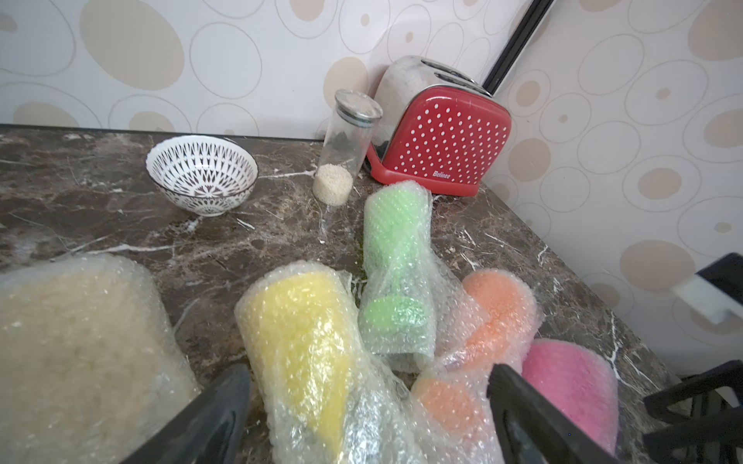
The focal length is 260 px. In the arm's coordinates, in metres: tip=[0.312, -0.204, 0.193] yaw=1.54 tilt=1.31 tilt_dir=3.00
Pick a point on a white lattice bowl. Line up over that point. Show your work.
White lattice bowl: pixel (202, 175)
Where the gripper would land: (306, 441)
Error right in the picture ≈ -0.174 m
Error up in the picture ≈ 0.267 m
Picture right, in the arm's axes = (cos(yaw), sin(yaw)) = (cos(1.54), sin(1.54)) = (0.031, 1.000)
Picture up, in the arm's axes = (-sin(yaw), cos(yaw)) = (-1.000, 0.031)
Move = error right · picture right + error up · picture up = -0.174 · (0.031, 1.000) + 0.267 · (-1.000, 0.031) = (-0.272, -0.166) m
Target = tip + move = (0.312, -0.204) + (-0.272, -0.166) = (0.040, -0.370) m
Distance to move = √((-0.272)² + (-0.166)²) = 0.319 m
Lined up already (within 0.02 m)? 0.319 ≥ 0.02, so no
